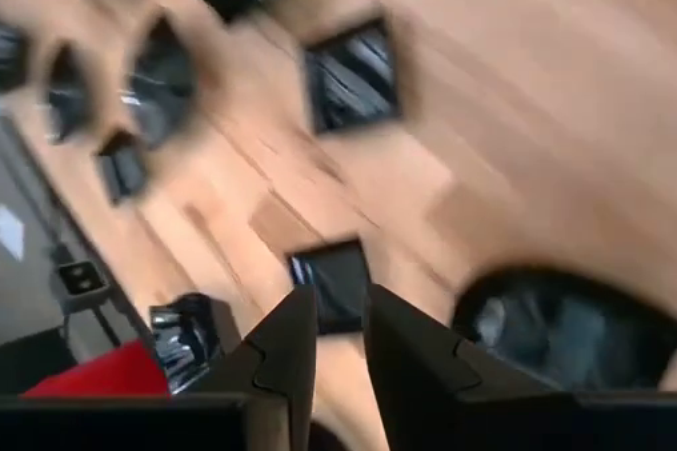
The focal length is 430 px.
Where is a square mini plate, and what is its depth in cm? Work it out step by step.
Pixel: (328, 267)
Opposite edges: (323, 245), (343, 332)
Span in pixels = √((343 - 323)² + (332 - 245)²) = 89 px
Real span ≈ 5.9 cm
Depth = focal length · real span / span in pixels = 430 · 5.9 / 89 = 28.5 cm
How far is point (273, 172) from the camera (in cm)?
31.2
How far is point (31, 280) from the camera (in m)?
2.568
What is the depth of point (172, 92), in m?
0.341
